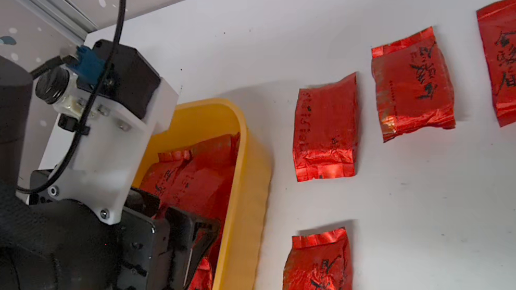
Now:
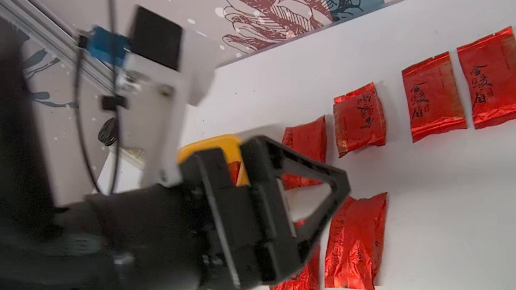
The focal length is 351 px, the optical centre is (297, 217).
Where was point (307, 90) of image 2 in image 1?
[328, 33]
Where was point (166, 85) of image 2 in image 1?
moved
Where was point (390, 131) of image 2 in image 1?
[458, 105]
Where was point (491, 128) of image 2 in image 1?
out of view
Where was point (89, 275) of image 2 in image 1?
moved
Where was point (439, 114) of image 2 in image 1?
out of view
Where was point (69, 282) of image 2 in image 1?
moved
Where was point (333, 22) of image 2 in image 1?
out of view
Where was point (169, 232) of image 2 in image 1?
moved
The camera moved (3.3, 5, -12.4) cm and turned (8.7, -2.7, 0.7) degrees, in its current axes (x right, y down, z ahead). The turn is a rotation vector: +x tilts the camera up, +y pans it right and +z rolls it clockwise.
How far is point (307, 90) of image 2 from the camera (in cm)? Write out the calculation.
Same point in image 1: (328, 33)
Lens distortion: small, but non-square pixels can throw off triangulation
Estimated depth ~ 51.3 cm
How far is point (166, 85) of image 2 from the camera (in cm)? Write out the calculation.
Same point in image 1: it moved, so can't triangulate
Estimated depth ~ 20.0 cm
